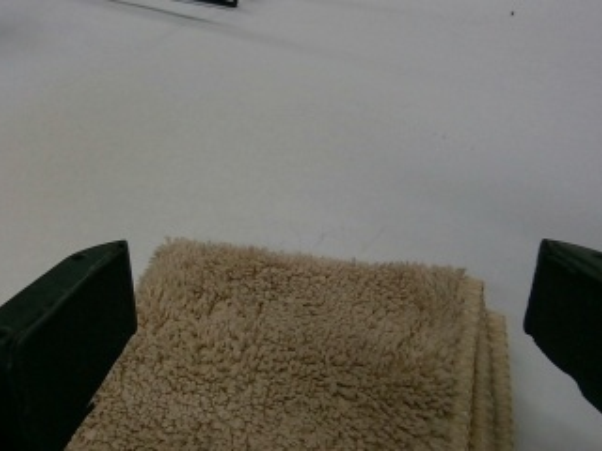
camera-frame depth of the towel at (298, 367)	12.6 cm.
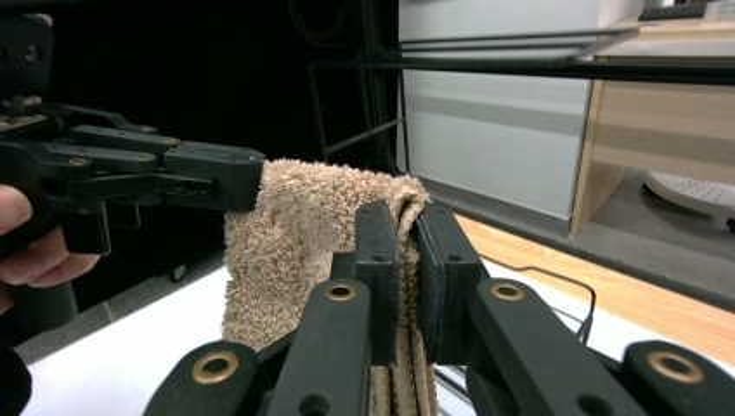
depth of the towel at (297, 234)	16.2 cm.
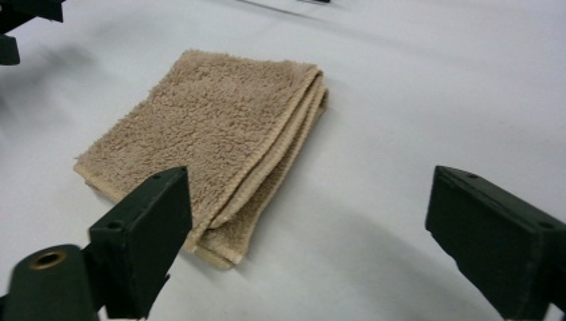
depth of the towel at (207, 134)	17.6 cm.
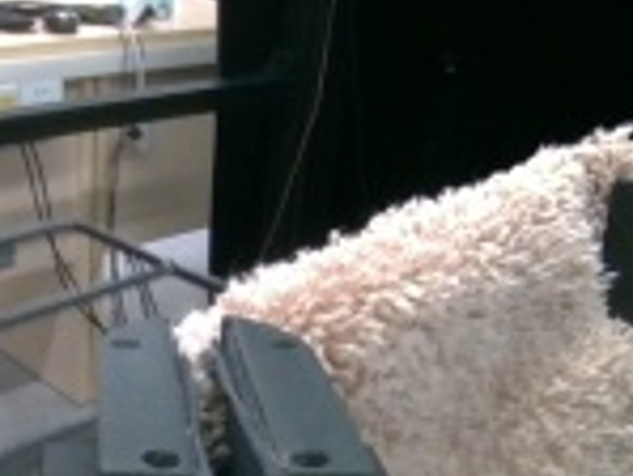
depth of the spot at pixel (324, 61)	148.9 cm.
